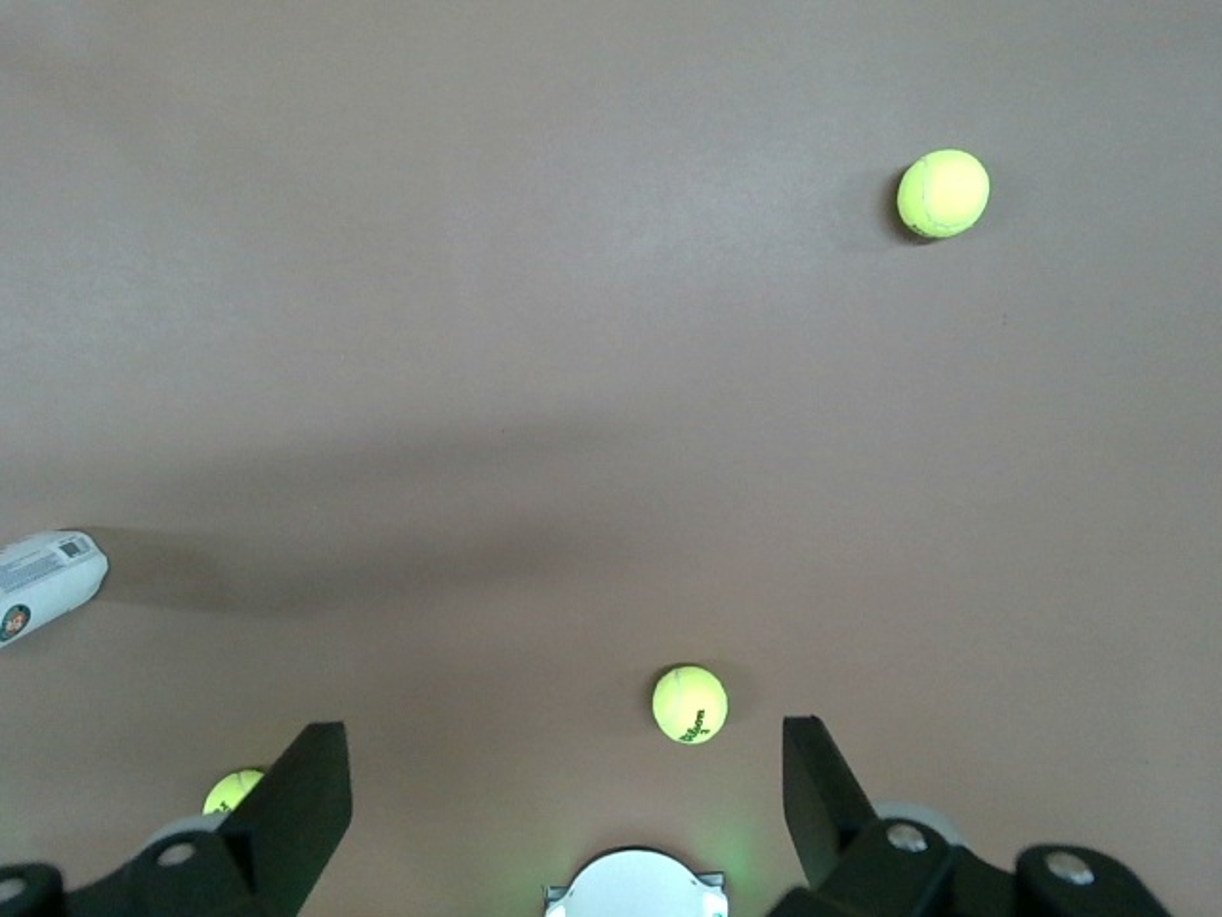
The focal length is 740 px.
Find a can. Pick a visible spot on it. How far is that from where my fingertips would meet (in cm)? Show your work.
Where the fingertips would meet: at (567, 730), depth: about 16.4 cm
Can: at (48, 581), depth: about 61.4 cm
Ahead = object depth - fingertip depth = 61.4 - 16.4 = 45.0 cm
Right of the fingertips: about -46.5 cm
Down from the fingertips: about 4.1 cm
Distance = sqrt(ahead^2 + right^2 + down^2) = sqrt(45.0^2 + (-46.5)^2 + 4.1^2) = 64.8 cm
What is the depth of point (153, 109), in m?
0.608
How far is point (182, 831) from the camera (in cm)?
11.0
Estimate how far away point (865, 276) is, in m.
0.628
